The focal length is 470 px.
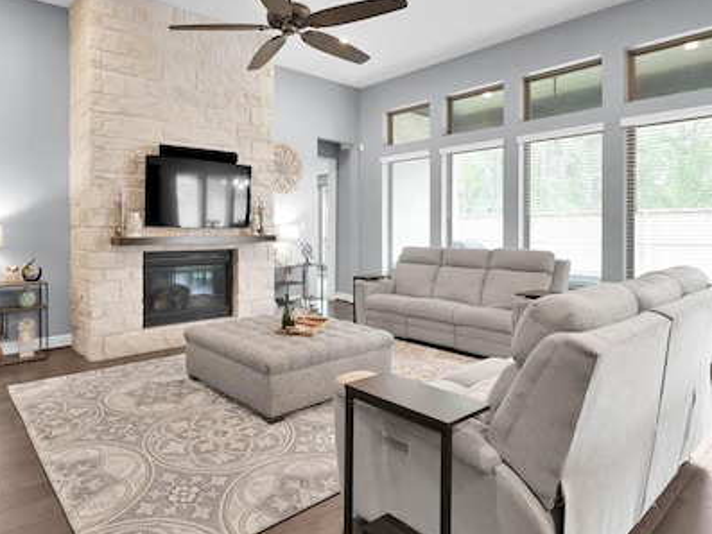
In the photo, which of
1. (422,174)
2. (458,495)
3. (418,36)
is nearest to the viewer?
(458,495)

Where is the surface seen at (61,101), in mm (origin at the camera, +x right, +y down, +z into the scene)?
(-2955, -1666, 4186)

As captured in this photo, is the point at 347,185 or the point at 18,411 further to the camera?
the point at 347,185

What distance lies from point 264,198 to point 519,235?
121 inches

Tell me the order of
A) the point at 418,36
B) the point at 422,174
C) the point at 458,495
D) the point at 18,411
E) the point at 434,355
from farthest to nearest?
1. the point at 422,174
2. the point at 418,36
3. the point at 434,355
4. the point at 18,411
5. the point at 458,495

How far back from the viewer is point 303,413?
10.1 ft

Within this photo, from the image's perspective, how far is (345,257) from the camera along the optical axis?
25.5 feet

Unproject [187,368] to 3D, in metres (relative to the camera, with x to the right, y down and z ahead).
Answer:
(-1.34, 0.79, 3.59)

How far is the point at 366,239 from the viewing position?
7.58m

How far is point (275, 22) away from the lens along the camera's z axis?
2.92m

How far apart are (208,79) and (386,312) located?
3180 mm

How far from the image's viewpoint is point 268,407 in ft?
9.29

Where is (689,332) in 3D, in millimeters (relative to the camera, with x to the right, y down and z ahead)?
(1278, 242, 2111)

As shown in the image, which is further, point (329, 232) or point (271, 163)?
point (329, 232)

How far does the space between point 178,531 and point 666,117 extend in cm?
524

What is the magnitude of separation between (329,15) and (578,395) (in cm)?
254

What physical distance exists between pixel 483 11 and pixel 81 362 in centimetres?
525

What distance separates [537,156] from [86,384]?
17.2 ft

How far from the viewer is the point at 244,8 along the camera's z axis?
4.49 metres

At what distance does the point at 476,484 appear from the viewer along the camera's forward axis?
5.09ft

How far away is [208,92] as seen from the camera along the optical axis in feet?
15.6

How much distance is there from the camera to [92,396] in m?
3.12

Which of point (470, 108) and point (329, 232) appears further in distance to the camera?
point (329, 232)
